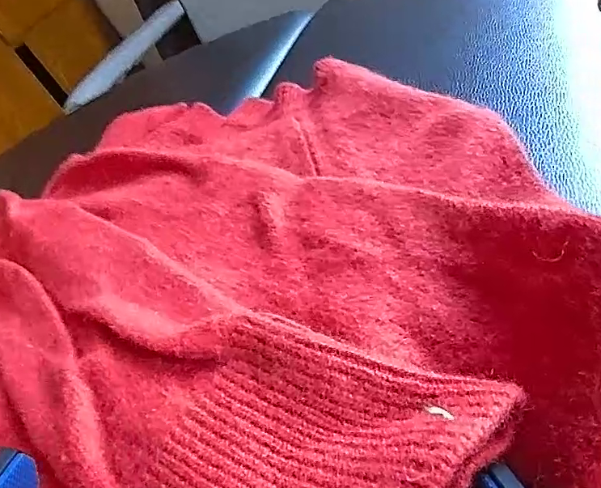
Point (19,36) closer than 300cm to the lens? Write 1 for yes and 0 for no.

1

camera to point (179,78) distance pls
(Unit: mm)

504mm

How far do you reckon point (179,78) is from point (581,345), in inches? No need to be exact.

19in

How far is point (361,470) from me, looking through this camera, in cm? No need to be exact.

10cm

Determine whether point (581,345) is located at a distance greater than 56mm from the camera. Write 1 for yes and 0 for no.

1

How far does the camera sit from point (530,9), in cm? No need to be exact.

29cm

